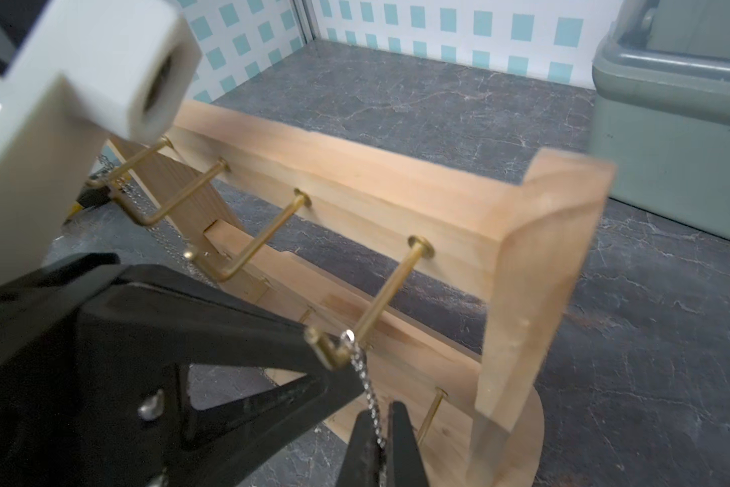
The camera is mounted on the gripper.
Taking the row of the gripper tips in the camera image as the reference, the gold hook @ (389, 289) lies above it.
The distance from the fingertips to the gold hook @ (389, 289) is 5cm.
